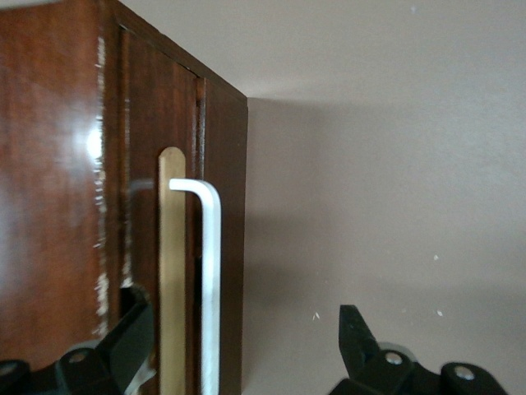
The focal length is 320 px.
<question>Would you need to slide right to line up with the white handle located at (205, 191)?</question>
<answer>no</answer>
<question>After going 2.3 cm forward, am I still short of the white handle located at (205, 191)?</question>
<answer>yes</answer>
